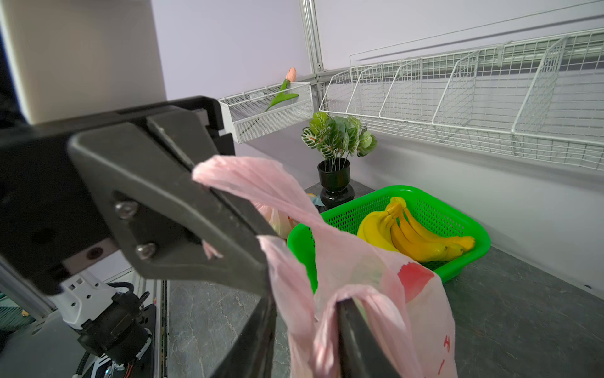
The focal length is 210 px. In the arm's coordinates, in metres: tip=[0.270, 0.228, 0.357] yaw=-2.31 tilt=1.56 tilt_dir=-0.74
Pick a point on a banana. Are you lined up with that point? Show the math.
Banana: pixel (466, 242)
Going straight down, the gripper lands at: (305, 304)
Error right in the picture ≈ 0.253 m
Error up in the picture ≈ 0.237 m
Picture right, in the arm's axes = (cos(yaw), sin(yaw)) = (cos(-2.31), sin(-2.31)) = (-0.674, -0.739)
Picture up, in the arm's axes = (-sin(yaw), cos(yaw)) = (0.739, -0.674)
Move = error right × picture right + error up × picture up = 0.253 × (-0.674, -0.739) + 0.237 × (0.739, -0.674) = (0.005, -0.347) m
Goal = tip + move = (0.270, 0.228) + (0.005, -0.347) = (0.275, -0.119) m
Distance to move = √(0.005² + (-0.347)²) = 0.347 m
Lined up (within 0.02 m)? 0.347 ≥ 0.02, so no
